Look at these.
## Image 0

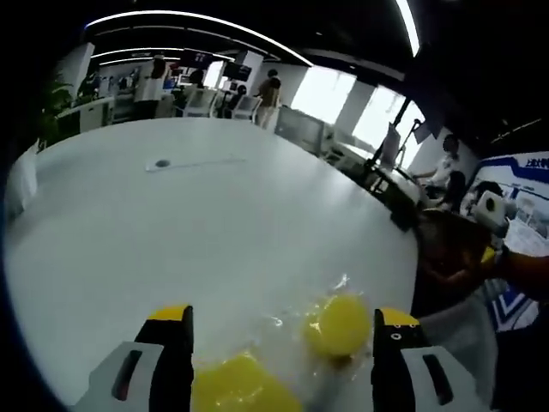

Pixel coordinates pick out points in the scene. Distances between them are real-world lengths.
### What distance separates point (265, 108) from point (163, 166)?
334.7 cm

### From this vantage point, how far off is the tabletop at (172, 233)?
22.3 cm

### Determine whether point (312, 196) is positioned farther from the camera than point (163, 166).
Yes

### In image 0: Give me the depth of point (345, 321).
17.0 cm

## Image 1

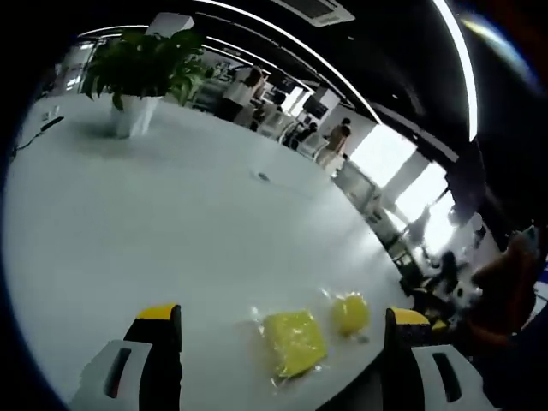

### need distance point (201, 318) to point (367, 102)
592.7 cm

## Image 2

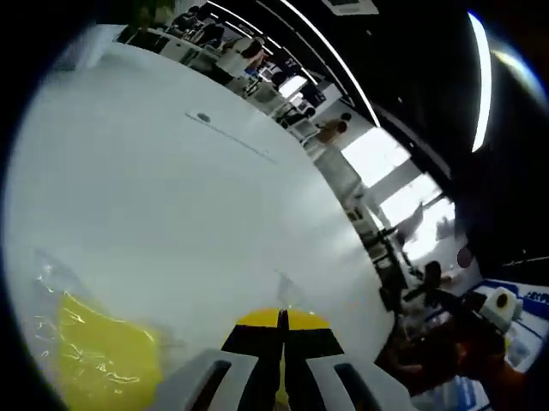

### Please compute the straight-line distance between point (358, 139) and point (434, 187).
277.5 cm

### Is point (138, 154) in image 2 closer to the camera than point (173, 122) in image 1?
Yes

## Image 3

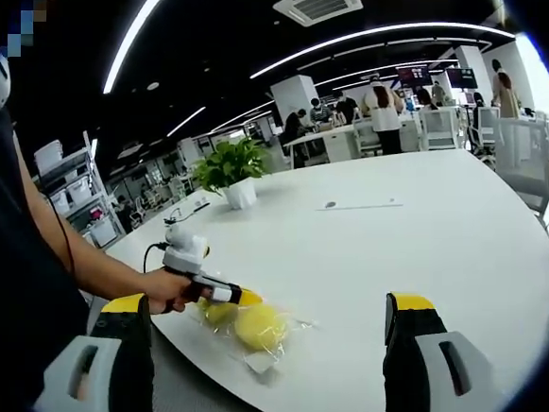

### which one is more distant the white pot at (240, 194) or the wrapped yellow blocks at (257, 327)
The white pot

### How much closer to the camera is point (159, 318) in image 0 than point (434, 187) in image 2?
340.0 cm

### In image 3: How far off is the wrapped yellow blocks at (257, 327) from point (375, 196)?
53.7 cm

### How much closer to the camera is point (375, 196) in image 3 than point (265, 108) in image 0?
235.2 cm

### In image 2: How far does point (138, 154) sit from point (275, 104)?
264.2 cm

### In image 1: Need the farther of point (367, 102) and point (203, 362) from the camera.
Point (367, 102)

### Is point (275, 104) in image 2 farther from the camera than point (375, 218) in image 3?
Yes

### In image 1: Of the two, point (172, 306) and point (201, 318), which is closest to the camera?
Point (172, 306)

